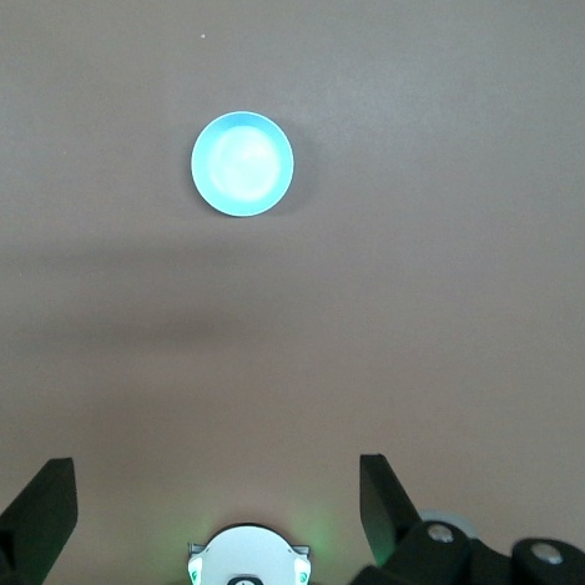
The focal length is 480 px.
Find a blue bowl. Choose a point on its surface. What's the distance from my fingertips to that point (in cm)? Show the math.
Where the fingertips would meet: at (218, 463), depth ~ 16.4 cm
Blue bowl: at (242, 160), depth ~ 59.7 cm
Ahead = object depth - fingertip depth = 59.7 - 16.4 = 43.3 cm
Right of the fingertips ~ 0.1 cm
Down from the fingertips ~ -21.7 cm
Straight-line distance = sqrt(ahead**2 + right**2 + down**2) = sqrt(43.3**2 + 0.1**2 + (-21.7)**2) = 48.4 cm
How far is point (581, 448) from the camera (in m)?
0.68
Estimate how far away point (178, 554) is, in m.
0.76
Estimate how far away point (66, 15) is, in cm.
57.2
